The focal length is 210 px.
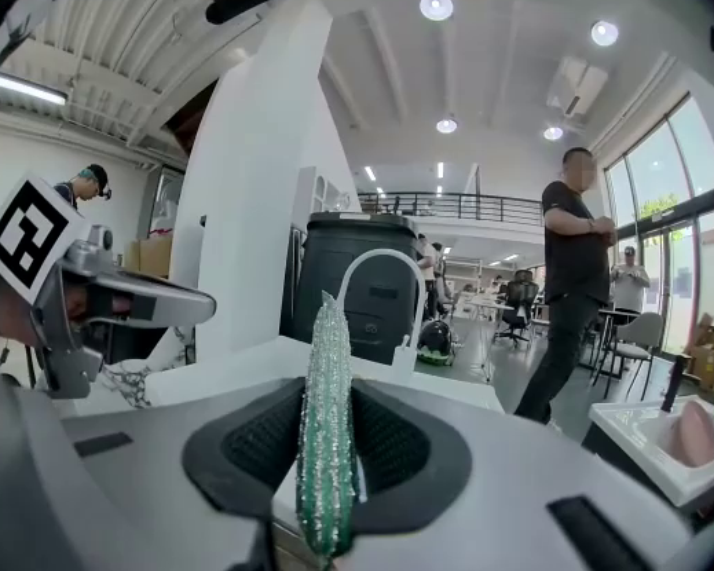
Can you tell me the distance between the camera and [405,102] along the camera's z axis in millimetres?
4131

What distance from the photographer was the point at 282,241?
2.367 ft

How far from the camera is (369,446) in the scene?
79 mm

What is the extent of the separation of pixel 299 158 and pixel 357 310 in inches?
26.66

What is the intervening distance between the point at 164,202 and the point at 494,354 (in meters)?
4.243

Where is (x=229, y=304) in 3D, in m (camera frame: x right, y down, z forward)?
(-0.375, 0.059, 0.541)

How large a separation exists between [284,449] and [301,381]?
0.106ft

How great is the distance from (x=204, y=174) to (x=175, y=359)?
97.2 centimetres

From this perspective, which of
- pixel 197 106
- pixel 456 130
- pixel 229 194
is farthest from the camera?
pixel 456 130

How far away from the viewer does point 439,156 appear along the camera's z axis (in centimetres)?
487.6

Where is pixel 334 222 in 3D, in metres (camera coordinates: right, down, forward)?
(-0.091, -0.271, 0.859)

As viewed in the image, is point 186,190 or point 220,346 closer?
point 220,346

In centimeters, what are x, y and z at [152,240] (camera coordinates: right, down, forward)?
(-132.1, -29.3, 95.4)

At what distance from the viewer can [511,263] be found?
5.067m

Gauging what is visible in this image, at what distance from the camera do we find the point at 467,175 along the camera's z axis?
196.88 inches

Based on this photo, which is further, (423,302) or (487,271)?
(487,271)

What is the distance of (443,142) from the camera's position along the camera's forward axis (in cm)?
467.5

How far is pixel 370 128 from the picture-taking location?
15.697ft

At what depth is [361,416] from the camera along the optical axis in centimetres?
8.6

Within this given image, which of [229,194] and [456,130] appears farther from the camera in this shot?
[456,130]

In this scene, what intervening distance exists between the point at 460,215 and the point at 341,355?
613.6 cm

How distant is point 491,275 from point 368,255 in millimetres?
5952

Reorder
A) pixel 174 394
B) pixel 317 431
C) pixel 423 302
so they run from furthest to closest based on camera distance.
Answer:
pixel 423 302, pixel 174 394, pixel 317 431
